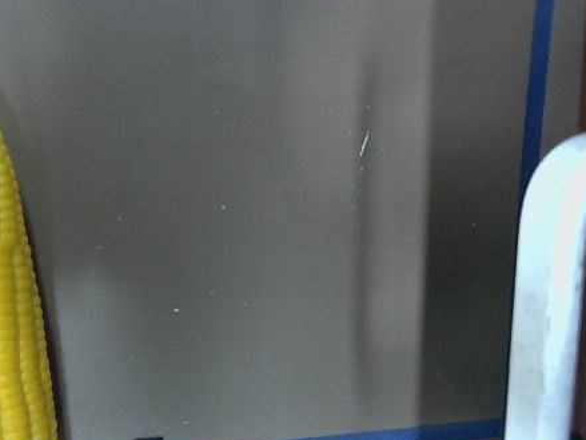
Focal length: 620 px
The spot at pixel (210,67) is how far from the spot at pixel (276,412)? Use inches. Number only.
5.8
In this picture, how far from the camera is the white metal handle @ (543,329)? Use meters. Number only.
0.124
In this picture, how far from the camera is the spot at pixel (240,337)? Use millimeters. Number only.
259
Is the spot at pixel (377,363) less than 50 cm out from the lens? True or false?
true
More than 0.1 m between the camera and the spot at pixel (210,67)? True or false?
true
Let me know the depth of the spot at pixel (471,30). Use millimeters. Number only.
270
